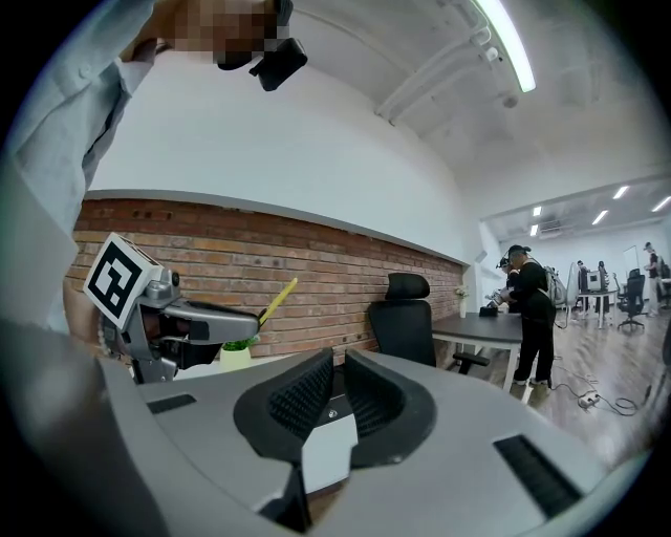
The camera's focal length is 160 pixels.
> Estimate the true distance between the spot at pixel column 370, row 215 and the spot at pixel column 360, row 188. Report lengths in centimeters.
~19.0 centimeters
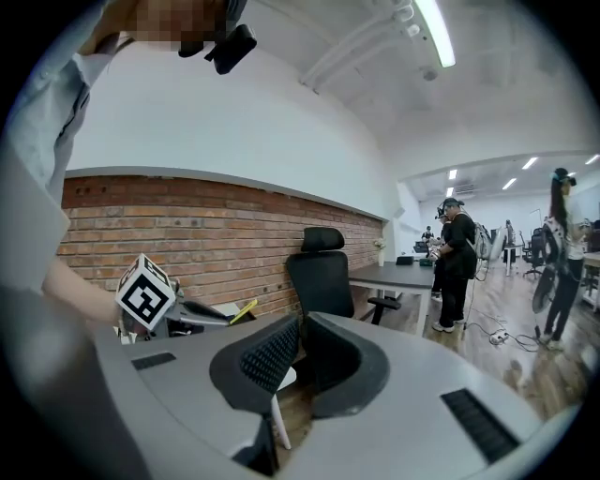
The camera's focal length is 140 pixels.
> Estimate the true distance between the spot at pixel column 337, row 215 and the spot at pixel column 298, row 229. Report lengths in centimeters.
~55.3 centimeters
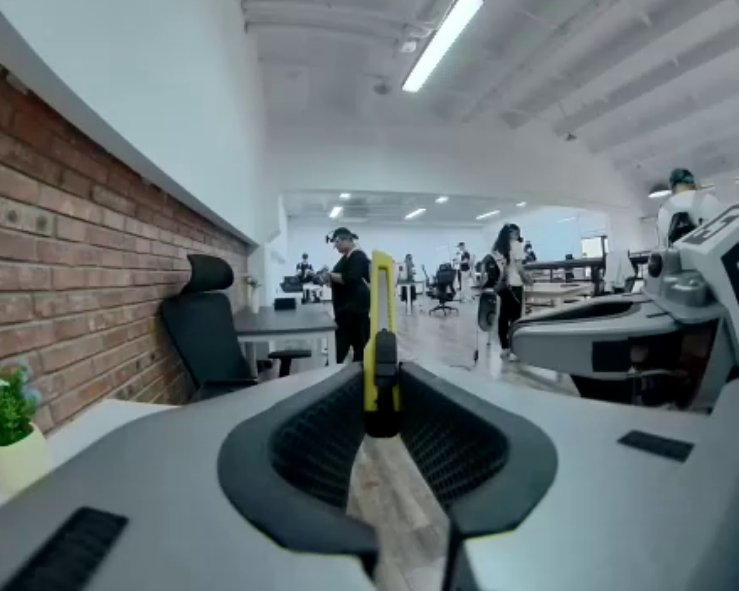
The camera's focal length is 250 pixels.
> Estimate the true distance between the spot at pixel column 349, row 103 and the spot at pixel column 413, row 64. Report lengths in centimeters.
~121.7 centimeters
